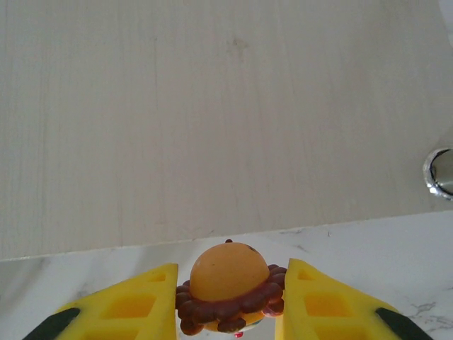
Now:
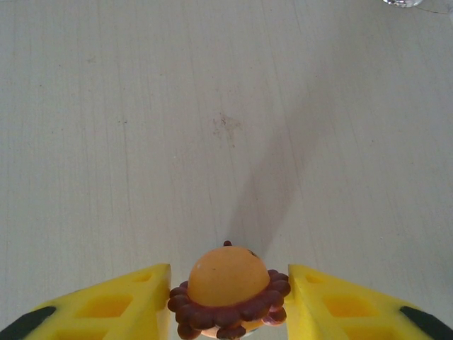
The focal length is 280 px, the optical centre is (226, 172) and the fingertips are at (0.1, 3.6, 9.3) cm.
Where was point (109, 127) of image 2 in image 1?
[142, 43]
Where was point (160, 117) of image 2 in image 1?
[183, 36]
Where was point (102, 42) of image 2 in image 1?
out of view
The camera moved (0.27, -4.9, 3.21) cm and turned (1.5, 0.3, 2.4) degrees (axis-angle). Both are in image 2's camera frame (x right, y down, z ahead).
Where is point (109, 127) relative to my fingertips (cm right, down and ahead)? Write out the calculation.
Same point in image 1: (142, 43)
Lens distortion: small
Corrected for the turn = (142, 43) rotated by (-1.5, -0.3, -2.4) degrees = (136, 55)
Parallax in y = 55 − 127 = -72 px
Pixels from centre = 55 − 172 = -117 px
Depth = (focal length × move down − pixels from centre × move ahead) ÷ parallax = (280 × (-4.9) − (-117) × 3.21) ÷ (-72) = (-1372 − (-375.57)) ÷ (-72) = -996.43 ÷ (-72) = 13.8 cm
Right of the camera = (x − centre x) × depth ÷ focal length = (109 − 226) × 13.8 ÷ 280 = -5.8 cm
Down from the camera = (y − centre y) × depth ÷ focal length = (127 − 172) × 13.8 ÷ 280 = -2.2 cm
From the fingertips = (right, down, depth) − fingertips = (-5.8, -2.2, 13.8) − (0.1, 3.6, 9.3) = (-5.9, -5.8, 4.5) cm
Would the fingertips close on that exact spot? no
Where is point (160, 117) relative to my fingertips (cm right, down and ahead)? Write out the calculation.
Same point in image 1: (183, 36)
Lens distortion: small
Corrected for the turn = (183, 36) rotated by (-1.5, -0.3, -2.4) degrees = (177, 47)
Parallax in y = 47 − 117 = -70 px
Pixels from centre = 47 − 172 = -125 px
Depth = (focal length × move down − pixels from centre × move ahead) ÷ parallax = (280 × (-4.9) − (-125) × 3.21) ÷ (-70) = (-1372 − (-401.25)) ÷ (-70) = -970.75 ÷ (-70) = 13.9 cm
Right of the camera = (x − centre x) × depth ÷ focal length = (160 − 226) × 13.9 ÷ 280 = -3.3 cm
Down from the camera = (y − centre y) × depth ÷ focal length = (117 − 172) × 13.9 ÷ 280 = -2.7 cm
From the fingertips = (right, down, depth) − fingertips = (-3.3, -2.7, 13.9) − (0.1, 3.6, 9.3) = (-3.4, -6.3, 4.6) cm
Would the fingertips close on that exact spot? no
